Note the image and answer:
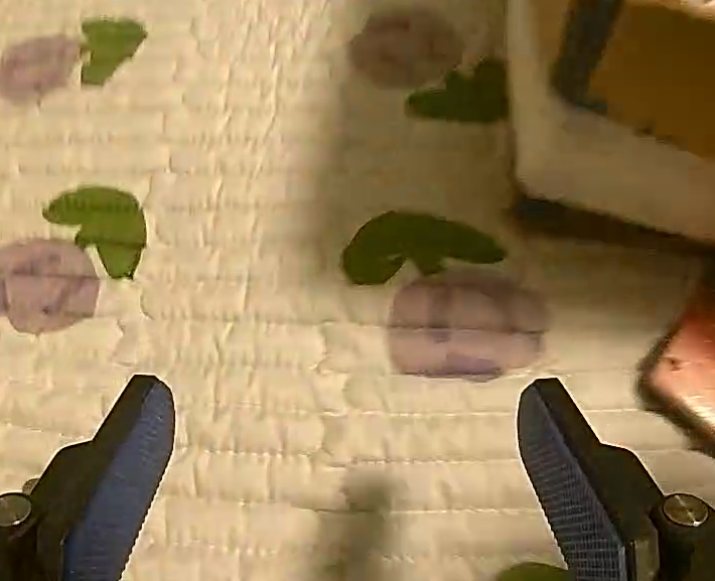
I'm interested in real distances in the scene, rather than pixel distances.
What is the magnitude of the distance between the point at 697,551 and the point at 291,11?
0.25m

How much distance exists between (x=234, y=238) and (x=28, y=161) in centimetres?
9.4

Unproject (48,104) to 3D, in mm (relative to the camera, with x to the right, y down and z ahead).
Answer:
(-128, -75, 226)

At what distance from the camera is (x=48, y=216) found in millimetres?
203

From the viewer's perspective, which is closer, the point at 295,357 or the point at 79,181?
the point at 295,357

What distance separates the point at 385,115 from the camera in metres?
0.23

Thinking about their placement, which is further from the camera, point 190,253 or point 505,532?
point 190,253

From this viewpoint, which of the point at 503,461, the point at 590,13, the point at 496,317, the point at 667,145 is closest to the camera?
the point at 590,13

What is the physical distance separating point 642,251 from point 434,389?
0.09 metres

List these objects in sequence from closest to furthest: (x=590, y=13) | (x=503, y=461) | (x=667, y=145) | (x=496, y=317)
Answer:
1. (x=590, y=13)
2. (x=667, y=145)
3. (x=503, y=461)
4. (x=496, y=317)

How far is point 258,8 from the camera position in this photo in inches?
10.03

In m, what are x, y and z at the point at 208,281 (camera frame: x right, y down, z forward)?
(-0.047, -0.002, 0.193)

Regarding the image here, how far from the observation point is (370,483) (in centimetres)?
16.3

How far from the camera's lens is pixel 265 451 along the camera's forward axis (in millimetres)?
166

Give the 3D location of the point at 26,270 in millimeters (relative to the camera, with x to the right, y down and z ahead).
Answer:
(-113, -5, 191)

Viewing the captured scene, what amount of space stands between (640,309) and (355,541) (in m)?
0.12

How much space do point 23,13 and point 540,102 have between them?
0.25 metres

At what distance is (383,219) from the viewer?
20.6 centimetres

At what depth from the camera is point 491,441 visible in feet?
0.56

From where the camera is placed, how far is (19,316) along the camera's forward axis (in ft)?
0.59

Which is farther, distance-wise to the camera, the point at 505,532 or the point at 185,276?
the point at 185,276

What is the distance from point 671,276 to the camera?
19.8 cm

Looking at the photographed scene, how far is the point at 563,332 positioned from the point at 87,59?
8.62 inches
